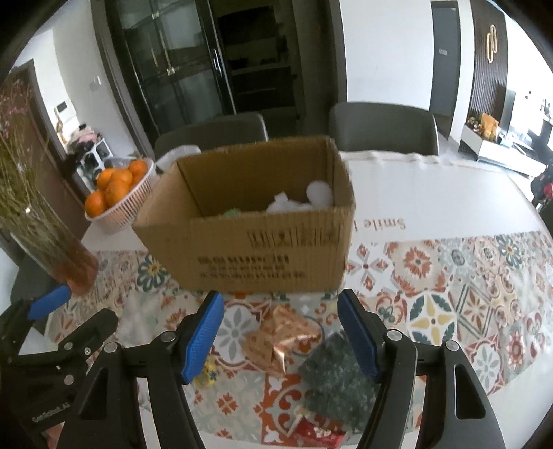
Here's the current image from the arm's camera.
Q: Which one's further back, the copper foil wrapper @ (x=280, y=340) or the surface at (x=175, y=355)? Reply in plain English.
A: From the camera's viewpoint, the farther of the copper foil wrapper @ (x=280, y=340) and the surface at (x=175, y=355) is the copper foil wrapper @ (x=280, y=340).
Q: Distance of the copper foil wrapper @ (x=280, y=340) relative to the cardboard box @ (x=255, y=248)? Give it in cm. Reply in plain English.
A: Straight-line distance, the cardboard box @ (x=255, y=248) to the copper foil wrapper @ (x=280, y=340): 10.6 cm.
Q: Can you measure the surface at (x=203, y=173) to the desk @ (x=431, y=197)? Give it in cm. Reply in plain English.
A: The actual distance between the surface at (x=203, y=173) and the desk @ (x=431, y=197) is close to 44.6 cm.
Q: depth of the desk @ (x=431, y=197)
Give it in cm. Reply in plain English.
A: The desk @ (x=431, y=197) has a depth from the camera of 36.5 cm.
Q: Distance between the surface at (x=248, y=370) and the surface at (x=227, y=96) please
Give it in cm. Reply in plain English.
A: The direct distance between the surface at (x=248, y=370) and the surface at (x=227, y=96) works out to 145.8 cm.
Q: Checking: how far is the surface at (x=248, y=370) from my camera right now? Give it in cm. Reply in plain English.
A: The z-distance from the camera to the surface at (x=248, y=370) is 22.6 cm.
